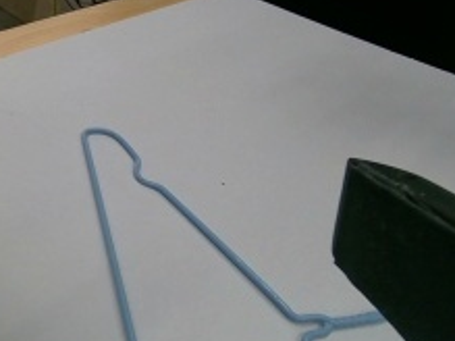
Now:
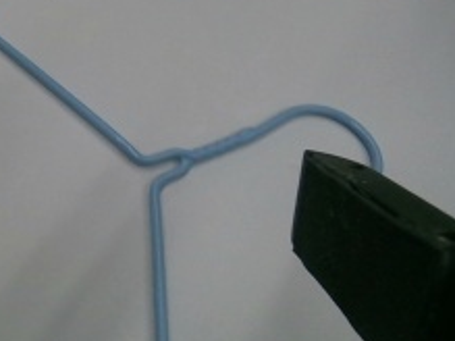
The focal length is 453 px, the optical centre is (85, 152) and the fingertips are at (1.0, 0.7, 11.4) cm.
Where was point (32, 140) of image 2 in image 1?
[212, 289]
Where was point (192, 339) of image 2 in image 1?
out of view
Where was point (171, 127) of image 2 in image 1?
[316, 297]
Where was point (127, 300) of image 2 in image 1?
out of view
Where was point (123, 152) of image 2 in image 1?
[280, 309]
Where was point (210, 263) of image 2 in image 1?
out of view
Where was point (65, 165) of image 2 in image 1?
[237, 310]
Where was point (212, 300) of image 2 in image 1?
out of view
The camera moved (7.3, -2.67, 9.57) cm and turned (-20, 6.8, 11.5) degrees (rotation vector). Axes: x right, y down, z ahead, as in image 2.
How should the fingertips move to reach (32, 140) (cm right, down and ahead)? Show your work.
Match in image 1: (212, 289)
Lens distortion: small
With the camera's turn undone = (212, 289) rotated by (20, -6.8, -11.5) degrees = (160, 105)
Parallax in x = 160 − 32 = 128 px
Pixels from centre = 160 − 85 = 75 px
Depth = (focal length × move right − pixels from centre × move ahead) / parallax = (453 × 7.3 − 75 × 9.57) / 128 = (3306.9 − 717.75) / 128 = 2589.15 / 128 = 20.2 cm
Right of the camera = (x − centre x) × depth / focal length = (32 − 85) × 20.2 / 453 = -2.4 cm
Down from the camera = (y − centre y) × depth / focal length = (140 − 152) × 20.2 / 453 = -0.5 cm
Offset = (right, down, depth) − fingertips = (-2.4, -0.5, 20.2) − (1.0, 0.7, 11.4) = (-3.4, -1.2, 8.8) cm
If I closed now, would that point be between the fingertips? no
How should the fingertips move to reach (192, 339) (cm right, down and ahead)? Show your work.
Match in image 1: out of view, so can't triangulate
Estimated depth ≈ 16.1 cm
Right of the camera = (x − centre x) × depth / focal length = (192 − 85) × 16.1 / 453 = 3.8 cm
Down from the camera = (y − centre y) × depth / focal length = (339 − 152) × 16.1 / 453 = 6.6 cm
Offset = (right, down, depth) − fingertips = (3.8, 6.6, 16.1) − (1.0, 0.7, 11.4) = (2.8, 5.9, 4.7) cm
If I closed now, would that point be between the fingertips? no
